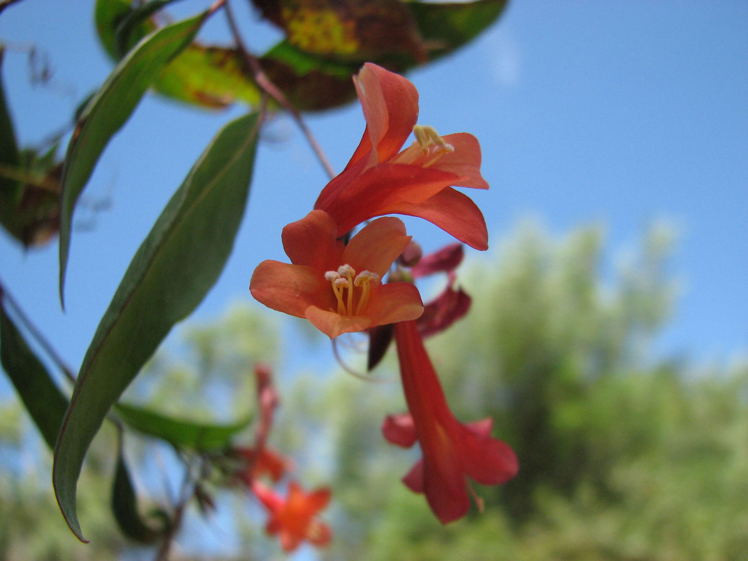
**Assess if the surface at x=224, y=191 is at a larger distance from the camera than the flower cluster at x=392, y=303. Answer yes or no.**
Yes

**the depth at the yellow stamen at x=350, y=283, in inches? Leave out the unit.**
5.5

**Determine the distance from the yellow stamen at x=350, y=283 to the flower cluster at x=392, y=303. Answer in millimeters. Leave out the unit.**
10

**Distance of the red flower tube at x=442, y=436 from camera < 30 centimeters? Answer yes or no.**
Yes

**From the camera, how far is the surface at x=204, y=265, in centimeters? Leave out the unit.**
19.6

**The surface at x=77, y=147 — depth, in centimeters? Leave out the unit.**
18.0

